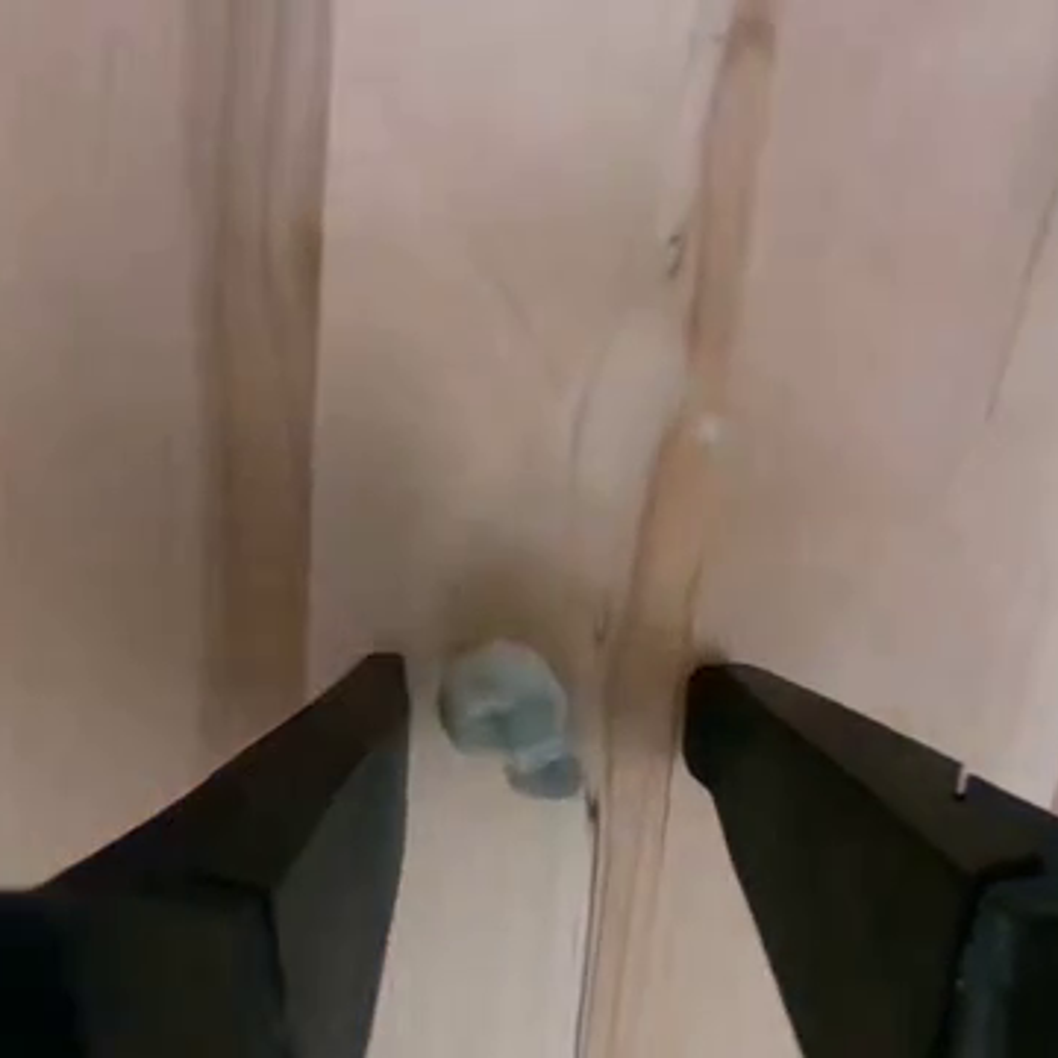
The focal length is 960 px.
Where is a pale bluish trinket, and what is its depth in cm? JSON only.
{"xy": [509, 715], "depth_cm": 9.9}
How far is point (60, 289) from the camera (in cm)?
9.3
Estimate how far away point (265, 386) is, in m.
0.10
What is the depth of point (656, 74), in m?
0.09
